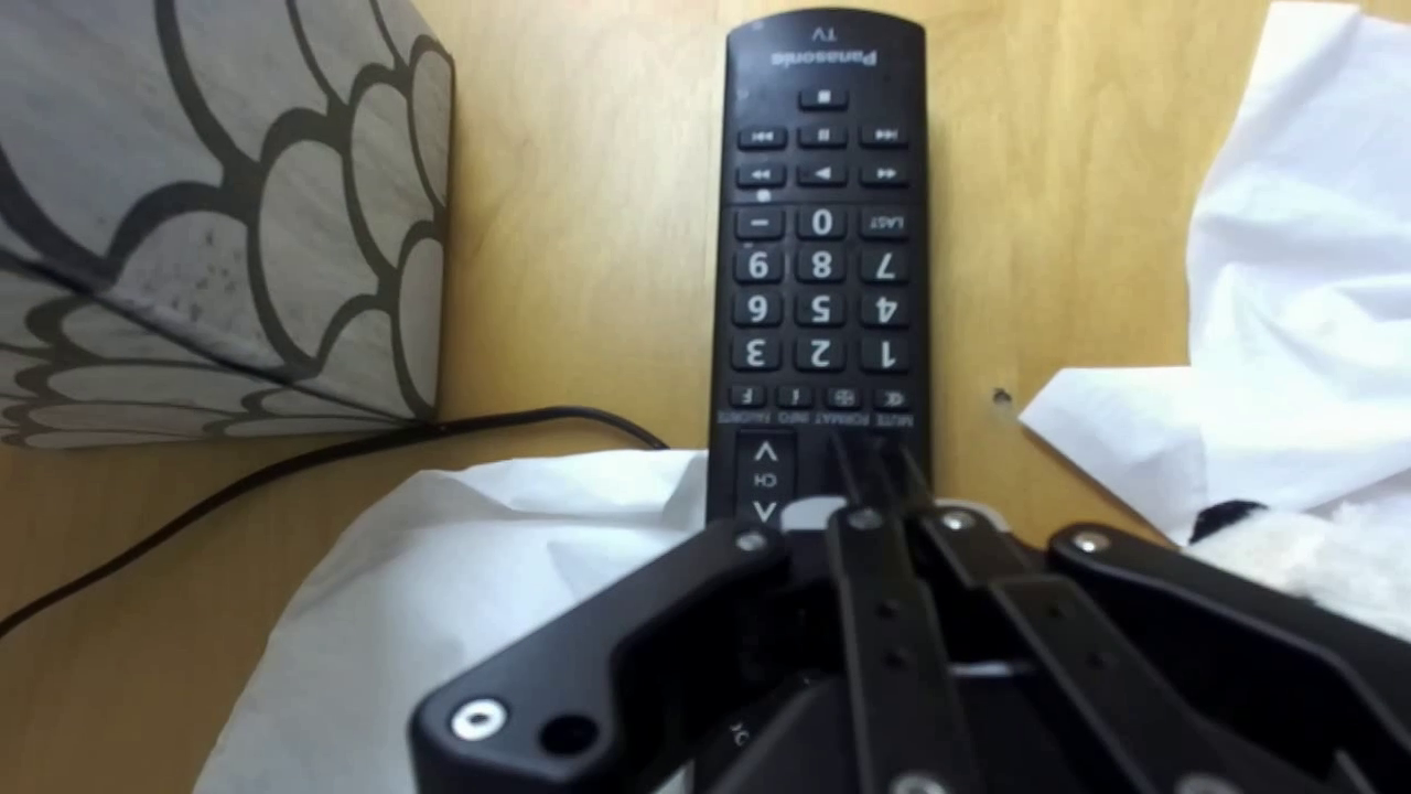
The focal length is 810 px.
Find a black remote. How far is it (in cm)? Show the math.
Location: (820, 371)
Edge pixels: (719, 267), (927, 267)
Span in the image = 927 − 719 = 208 px
Actual span ≈ 4.9 cm
Depth = focal length × actual span / span in the image = 810 × 4.9 / 208 = 19.1 cm
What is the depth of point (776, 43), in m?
0.204
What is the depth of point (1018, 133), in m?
0.217
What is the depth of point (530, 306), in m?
0.221
